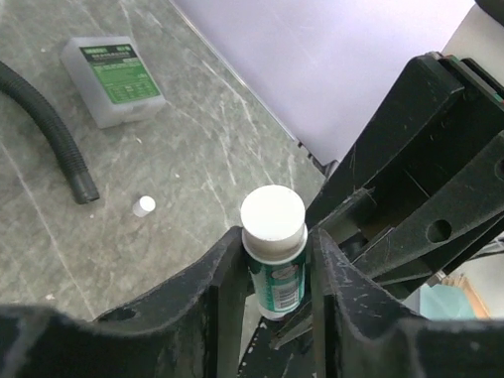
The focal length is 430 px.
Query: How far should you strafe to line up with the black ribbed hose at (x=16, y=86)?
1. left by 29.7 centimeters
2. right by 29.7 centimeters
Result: 1
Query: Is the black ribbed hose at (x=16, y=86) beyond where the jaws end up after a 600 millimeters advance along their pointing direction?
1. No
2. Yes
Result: 1
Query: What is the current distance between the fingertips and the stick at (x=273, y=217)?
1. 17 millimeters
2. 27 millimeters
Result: 2
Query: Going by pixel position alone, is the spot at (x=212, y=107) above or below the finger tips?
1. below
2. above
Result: 2
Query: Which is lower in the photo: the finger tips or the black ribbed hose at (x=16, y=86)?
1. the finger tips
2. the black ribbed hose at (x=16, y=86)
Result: 1
